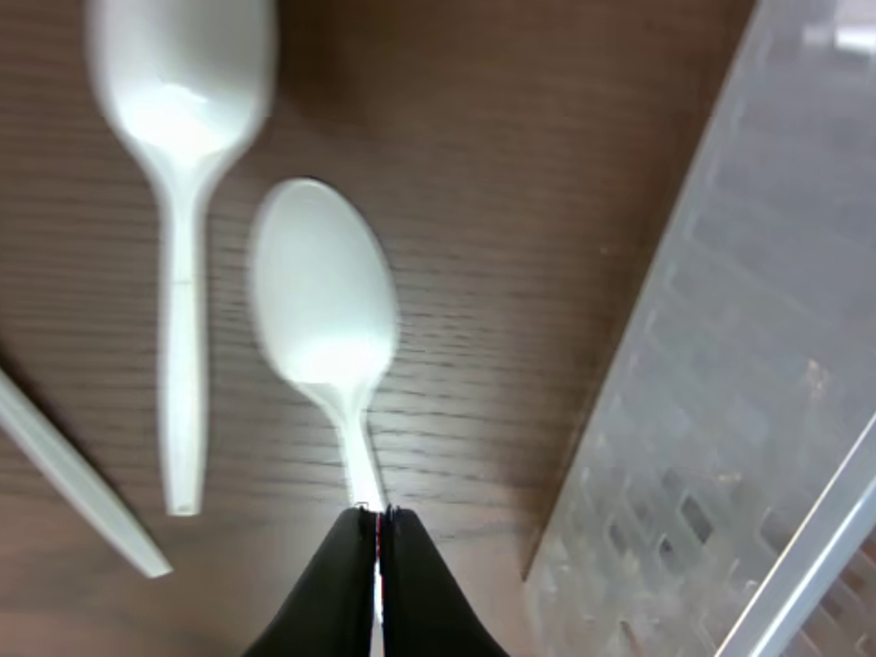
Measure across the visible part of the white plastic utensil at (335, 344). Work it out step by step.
Physical size ≈ 3.7 cm
Endpoints: (264, 351), (396, 339)
Apparent size = √((396 − 264)² + (351 − 339)²) = 133 px
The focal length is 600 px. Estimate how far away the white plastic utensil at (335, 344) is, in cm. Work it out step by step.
Distance from the camera = focal length × physical size / apparent size = 600 × 3.7 / 133 = 16.7 cm
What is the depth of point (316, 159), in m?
0.14
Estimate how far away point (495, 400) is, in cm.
18.0
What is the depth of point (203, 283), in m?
0.16
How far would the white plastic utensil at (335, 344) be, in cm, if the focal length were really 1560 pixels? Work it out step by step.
Distance from the camera = focal length × physical size / apparent size = 1560 × 3.7 / 133 = 43.4 cm
